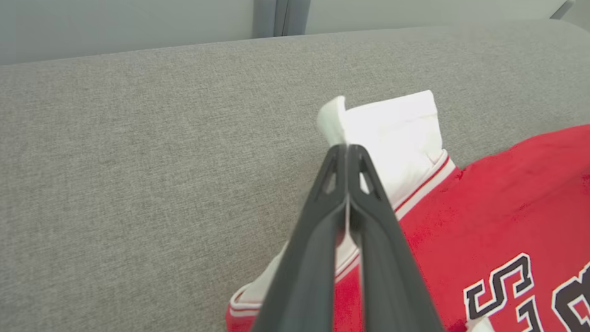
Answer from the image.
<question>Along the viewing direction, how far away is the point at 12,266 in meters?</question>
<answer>About 0.175 meters</answer>
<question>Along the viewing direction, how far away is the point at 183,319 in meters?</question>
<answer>About 0.173 meters</answer>
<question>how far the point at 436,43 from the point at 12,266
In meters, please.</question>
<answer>About 0.411 meters</answer>
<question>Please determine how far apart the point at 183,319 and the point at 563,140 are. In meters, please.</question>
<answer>About 0.332 meters</answer>
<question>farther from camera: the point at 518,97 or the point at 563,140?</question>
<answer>The point at 518,97</answer>
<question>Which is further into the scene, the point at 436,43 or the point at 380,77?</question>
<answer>The point at 436,43</answer>
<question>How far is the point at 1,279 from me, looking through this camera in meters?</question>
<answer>About 0.172 meters</answer>
